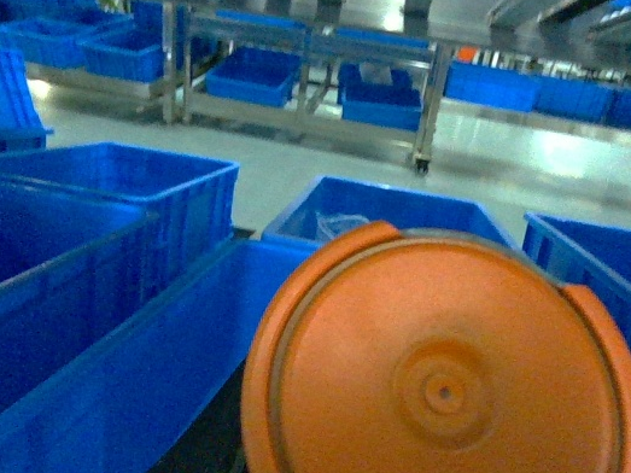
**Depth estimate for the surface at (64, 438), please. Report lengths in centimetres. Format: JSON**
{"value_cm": 28.5}

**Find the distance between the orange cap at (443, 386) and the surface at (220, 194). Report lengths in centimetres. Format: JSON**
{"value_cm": 90.1}

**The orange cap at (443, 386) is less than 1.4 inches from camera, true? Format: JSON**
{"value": false}

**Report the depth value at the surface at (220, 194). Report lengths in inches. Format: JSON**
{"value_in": 37.2}

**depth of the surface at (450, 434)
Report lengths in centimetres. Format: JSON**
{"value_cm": 7.1}

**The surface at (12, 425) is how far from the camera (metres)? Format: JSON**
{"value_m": 0.246}

